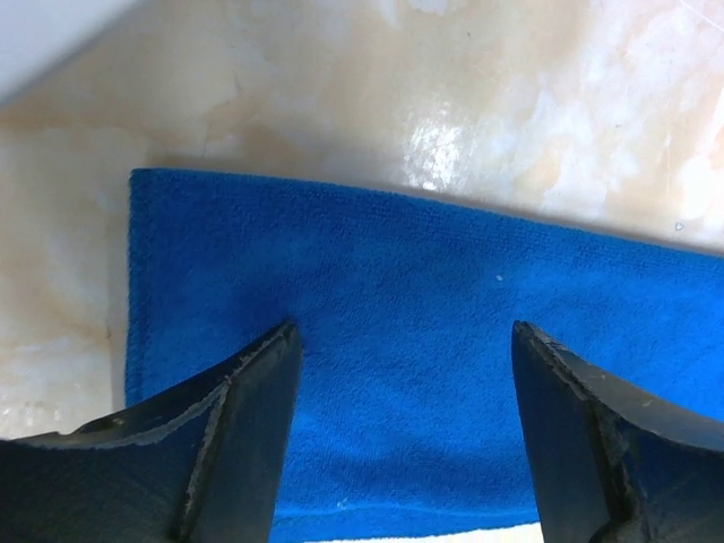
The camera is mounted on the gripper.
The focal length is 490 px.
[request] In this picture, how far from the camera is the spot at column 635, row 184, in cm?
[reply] ~16.3 cm.
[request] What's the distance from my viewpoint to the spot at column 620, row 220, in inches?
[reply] ~6.6 in.
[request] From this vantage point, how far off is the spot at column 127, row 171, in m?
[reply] ~0.128 m.
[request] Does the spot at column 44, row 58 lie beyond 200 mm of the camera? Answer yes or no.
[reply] No.
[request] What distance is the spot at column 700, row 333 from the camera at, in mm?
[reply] ~200 mm.
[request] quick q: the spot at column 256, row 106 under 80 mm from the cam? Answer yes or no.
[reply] No.
